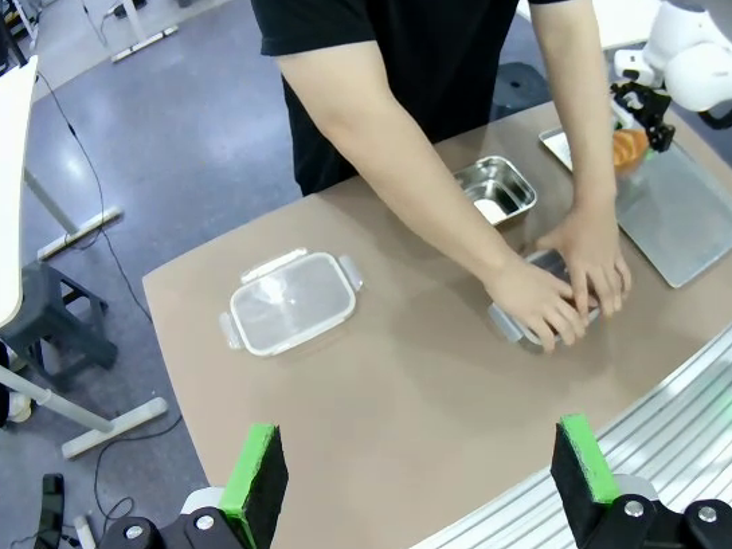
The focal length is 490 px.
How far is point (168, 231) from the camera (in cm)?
189.8
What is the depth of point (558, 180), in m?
0.886
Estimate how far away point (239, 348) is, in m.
0.720
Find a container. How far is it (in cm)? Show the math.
Pixel: (296, 297)
Opposite edges: (225, 332), (355, 267)
Size in the image = √((355 − 225)² + (332 − 267)²) = 145 px
Real size ≈ 23.5 cm
Depth = focal length × real size ÷ size in the image = 490 × 23.5 ÷ 145 = 79.4 cm
